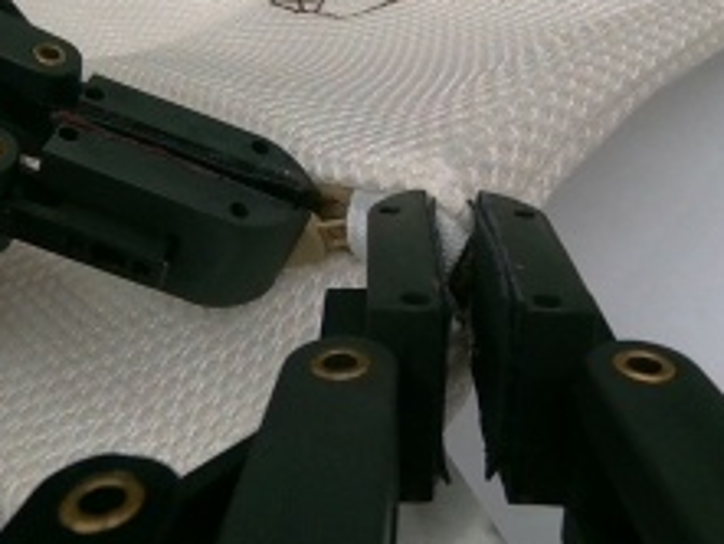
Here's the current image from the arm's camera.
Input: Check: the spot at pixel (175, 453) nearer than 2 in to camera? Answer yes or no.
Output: No
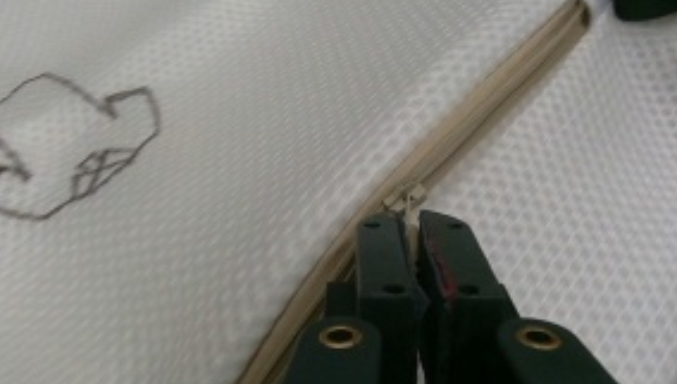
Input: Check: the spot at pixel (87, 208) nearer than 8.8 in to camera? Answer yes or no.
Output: Yes
